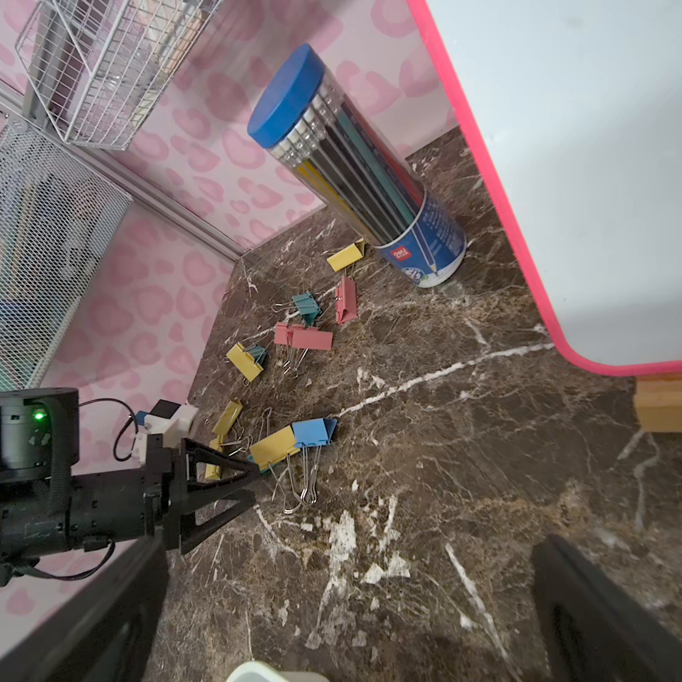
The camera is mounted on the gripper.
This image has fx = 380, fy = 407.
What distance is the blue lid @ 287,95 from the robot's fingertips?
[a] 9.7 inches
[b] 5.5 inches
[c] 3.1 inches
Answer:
a
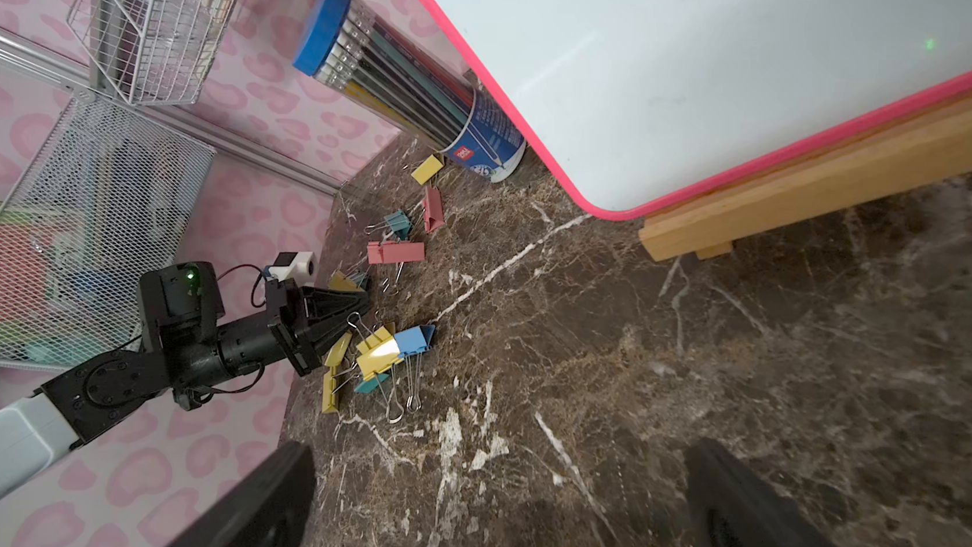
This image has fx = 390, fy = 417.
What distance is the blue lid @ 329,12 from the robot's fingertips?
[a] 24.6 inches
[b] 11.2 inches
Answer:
b
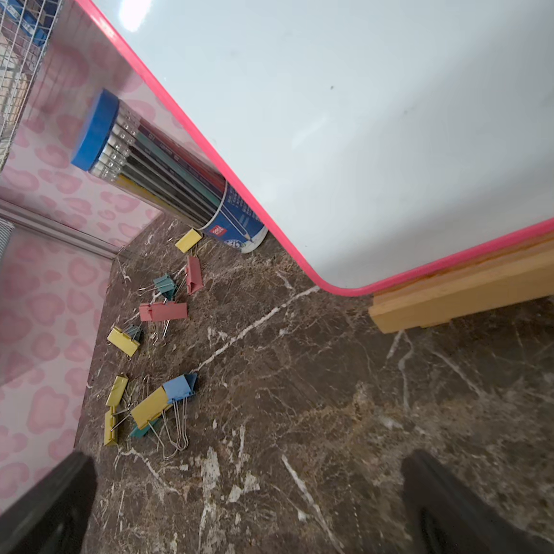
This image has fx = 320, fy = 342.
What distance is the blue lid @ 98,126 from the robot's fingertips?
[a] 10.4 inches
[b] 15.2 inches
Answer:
a
